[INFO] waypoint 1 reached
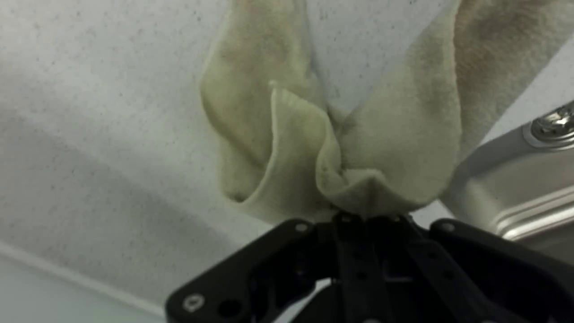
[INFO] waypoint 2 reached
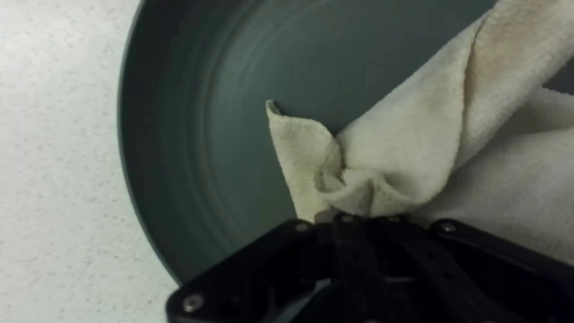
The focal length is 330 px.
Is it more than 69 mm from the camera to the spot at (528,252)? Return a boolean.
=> true
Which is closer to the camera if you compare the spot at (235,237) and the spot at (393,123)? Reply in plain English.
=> the spot at (393,123)
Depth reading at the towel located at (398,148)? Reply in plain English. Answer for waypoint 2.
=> About 140 mm from the camera.
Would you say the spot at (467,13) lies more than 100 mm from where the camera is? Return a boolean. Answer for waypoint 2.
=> true
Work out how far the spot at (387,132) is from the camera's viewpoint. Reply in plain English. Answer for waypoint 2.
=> The depth is 146 mm.
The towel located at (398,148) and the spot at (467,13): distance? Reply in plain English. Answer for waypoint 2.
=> About 88 mm.
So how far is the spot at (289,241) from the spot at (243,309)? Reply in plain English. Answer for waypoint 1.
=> Approximately 30 mm.
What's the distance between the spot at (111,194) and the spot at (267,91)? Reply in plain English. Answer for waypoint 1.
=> The distance is about 193 mm.
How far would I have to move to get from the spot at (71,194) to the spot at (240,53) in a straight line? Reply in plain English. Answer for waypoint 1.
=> That's roughly 193 mm.
